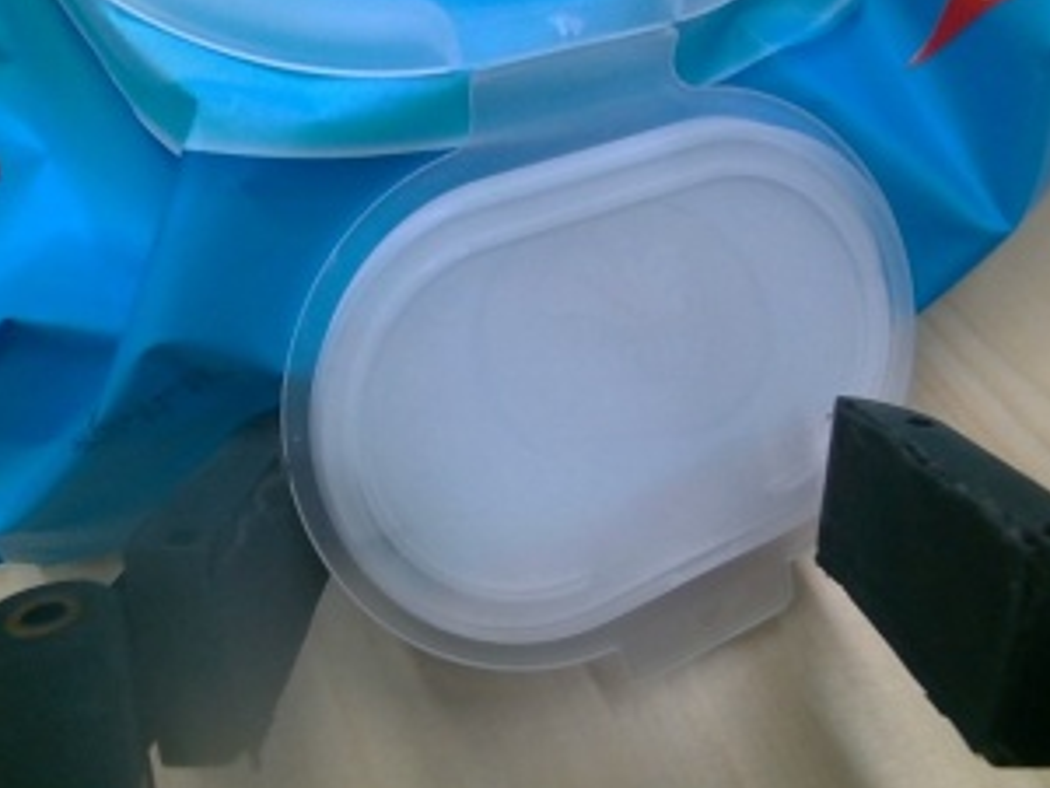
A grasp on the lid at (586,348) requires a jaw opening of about 3.0 inches.
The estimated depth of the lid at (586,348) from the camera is 3.3 inches.
